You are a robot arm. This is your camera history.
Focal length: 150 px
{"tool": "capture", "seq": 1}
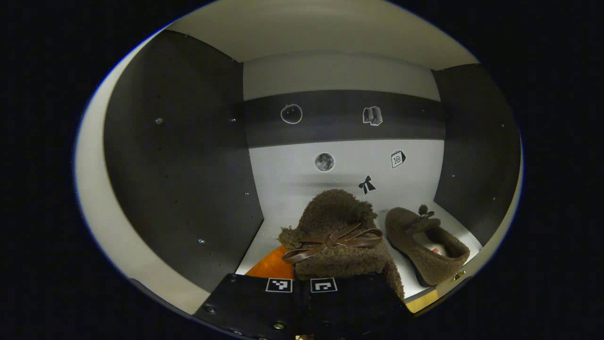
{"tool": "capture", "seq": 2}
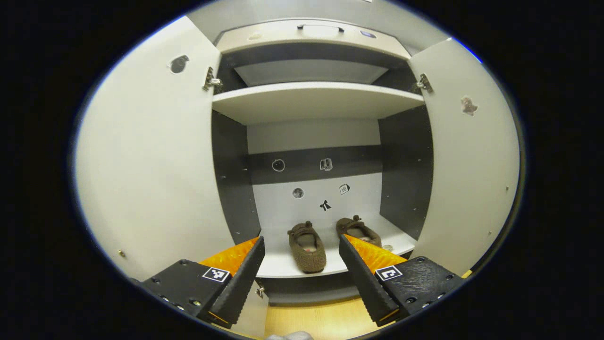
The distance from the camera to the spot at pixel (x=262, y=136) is forty-eight centimetres.
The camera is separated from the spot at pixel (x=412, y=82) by twenty-four centimetres.
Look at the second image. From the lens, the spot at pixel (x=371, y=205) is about fifty-four centimetres away.
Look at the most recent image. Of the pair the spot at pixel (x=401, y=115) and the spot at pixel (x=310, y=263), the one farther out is the spot at pixel (x=401, y=115).
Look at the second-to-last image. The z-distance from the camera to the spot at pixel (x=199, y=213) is fourteen centimetres.
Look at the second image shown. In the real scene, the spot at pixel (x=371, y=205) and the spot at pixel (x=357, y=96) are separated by forty-six centimetres, point to point.
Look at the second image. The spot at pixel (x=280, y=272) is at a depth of twenty-nine centimetres.
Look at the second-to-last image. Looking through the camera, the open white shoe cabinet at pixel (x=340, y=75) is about twenty-four centimetres away.
